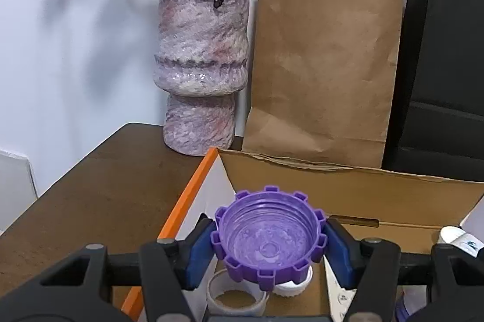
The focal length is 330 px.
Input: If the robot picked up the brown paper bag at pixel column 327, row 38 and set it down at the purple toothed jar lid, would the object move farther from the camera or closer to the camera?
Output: closer
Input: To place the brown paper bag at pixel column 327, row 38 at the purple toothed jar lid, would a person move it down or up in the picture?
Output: down
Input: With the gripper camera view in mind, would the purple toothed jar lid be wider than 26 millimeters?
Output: Yes
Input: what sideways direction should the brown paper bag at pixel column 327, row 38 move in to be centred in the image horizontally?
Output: left
